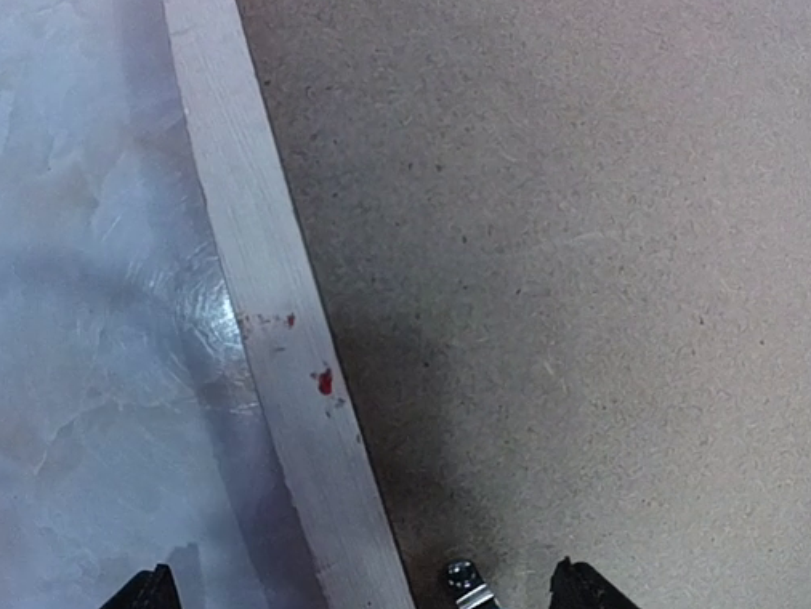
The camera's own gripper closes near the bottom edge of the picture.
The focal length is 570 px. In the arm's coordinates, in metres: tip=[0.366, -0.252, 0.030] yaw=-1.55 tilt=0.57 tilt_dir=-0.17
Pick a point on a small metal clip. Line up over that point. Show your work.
Small metal clip: pixel (476, 603)
Going straight down, the gripper lands at: (360, 594)
Offset right in the image ≈ 0.026 m
Offset up in the image ≈ -0.008 m
Image right, in the arm's axes = (cos(yaw), sin(yaw)) = (cos(-1.55), sin(-1.55)) = (0.021, -1.000)
Image up, in the arm's axes = (-sin(yaw), cos(yaw)) = (1.000, 0.021)
Move = offset right * image right + offset up * image up = 0.026 * (0.021, -1.000) + (-0.008) * (1.000, 0.021) = (-0.007, -0.026) m
New position = tip + move = (0.366, -0.252) + (-0.007, -0.026) = (0.359, -0.278) m
Length of the move = sqrt((-0.007)^2 + (-0.026)^2) = 0.027 m
Already lined up (within 0.02 m)? 0.027 >= 0.02, so no
